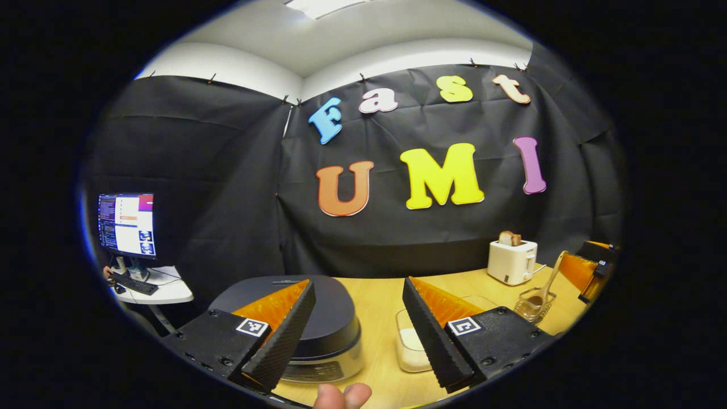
Q1. How far back from the lens is the point at 401,158? (Unit: cm) No need to be exact. Tell me briefly.
A1. Roughly 74 centimeters from the viewpoint.

Q2. What's nearer the camera in this picture, the point at 296,88 or the point at 506,144? Tell me briefly.
A2. The point at 506,144 is closer.

Q3. Is it the case that the point at 276,180 lies farther from the camera than the point at 366,109?
A3. Yes.

Q4. How far does the camera sit from the point at 224,140? (Unit: cm) No need to be exact. Tell me briefly.
A4. That's 72 centimeters.

Q5. I'd like to know the distance between the point at 506,144 and the point at 276,180. (Unit: cm) No need to be exact. Tell me briefly.
A5. roughly 121 centimeters

